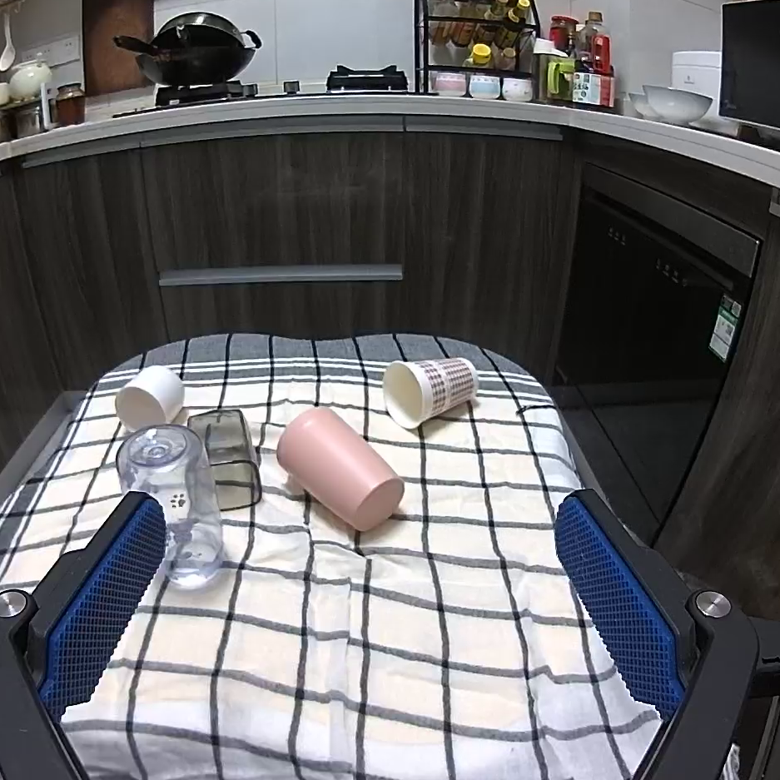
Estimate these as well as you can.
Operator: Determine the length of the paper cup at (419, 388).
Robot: 106 mm.
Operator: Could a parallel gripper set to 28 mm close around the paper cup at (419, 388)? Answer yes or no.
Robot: No.
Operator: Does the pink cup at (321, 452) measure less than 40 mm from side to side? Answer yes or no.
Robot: No.
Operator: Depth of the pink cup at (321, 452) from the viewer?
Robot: 437 mm.
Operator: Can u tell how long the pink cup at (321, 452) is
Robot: 119 mm.
